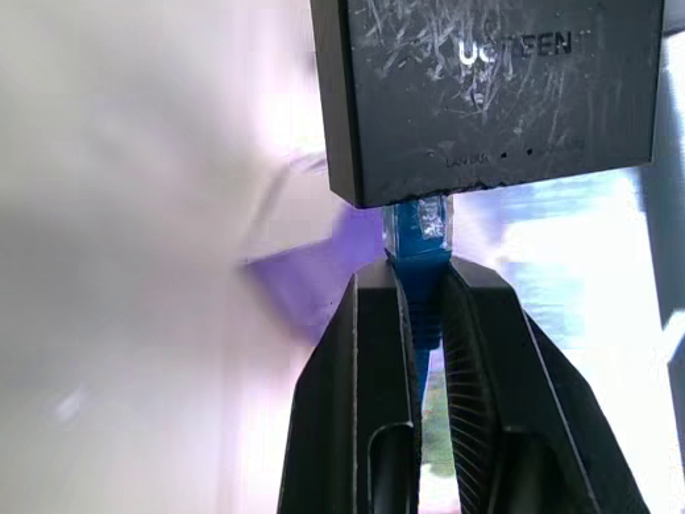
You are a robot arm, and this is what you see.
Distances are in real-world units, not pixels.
The straight-line distance between the spot at <397, 190> and the spot at <535, 0> is 34 mm.
The distance from the camera to the spot at <427, 276> is 93 mm.
The camera is separated from the spot at <601, 45> by 79 mm.
